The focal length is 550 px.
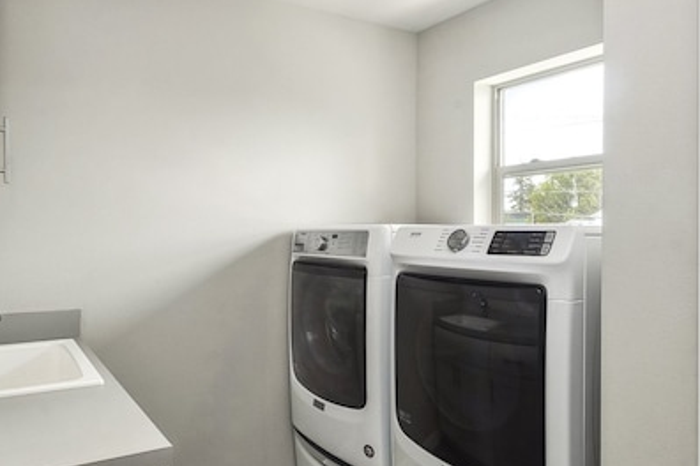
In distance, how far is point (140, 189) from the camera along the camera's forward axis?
239 centimetres

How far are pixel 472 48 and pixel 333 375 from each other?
1.82 metres

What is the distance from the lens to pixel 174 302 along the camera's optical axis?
2.46 m

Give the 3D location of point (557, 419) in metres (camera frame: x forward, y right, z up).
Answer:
(1.38, 0.52, -0.47)

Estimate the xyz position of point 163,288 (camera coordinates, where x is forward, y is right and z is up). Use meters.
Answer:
(2.43, -0.83, -0.25)

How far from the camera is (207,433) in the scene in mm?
2515

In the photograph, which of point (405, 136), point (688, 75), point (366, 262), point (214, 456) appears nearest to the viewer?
point (688, 75)

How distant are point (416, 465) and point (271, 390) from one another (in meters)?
1.08

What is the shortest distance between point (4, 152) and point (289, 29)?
143 cm

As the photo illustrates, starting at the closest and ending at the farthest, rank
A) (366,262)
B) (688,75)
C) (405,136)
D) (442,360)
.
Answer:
(688,75)
(442,360)
(366,262)
(405,136)

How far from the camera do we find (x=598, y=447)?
4.66 feet

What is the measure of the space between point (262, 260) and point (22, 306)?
3.42ft

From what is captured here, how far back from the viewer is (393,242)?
202 centimetres

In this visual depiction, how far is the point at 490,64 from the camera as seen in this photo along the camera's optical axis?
283cm

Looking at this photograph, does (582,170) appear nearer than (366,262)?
No

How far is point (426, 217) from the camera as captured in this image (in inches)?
126

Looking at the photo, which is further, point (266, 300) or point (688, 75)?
point (266, 300)

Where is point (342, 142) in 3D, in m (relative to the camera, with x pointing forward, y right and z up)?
(2.99, -0.05, 0.48)

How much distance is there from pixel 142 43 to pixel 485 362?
195 cm

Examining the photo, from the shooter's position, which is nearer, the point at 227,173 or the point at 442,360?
the point at 442,360

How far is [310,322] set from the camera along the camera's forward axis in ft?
8.05

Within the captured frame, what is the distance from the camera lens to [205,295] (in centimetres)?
254

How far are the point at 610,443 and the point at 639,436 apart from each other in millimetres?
80
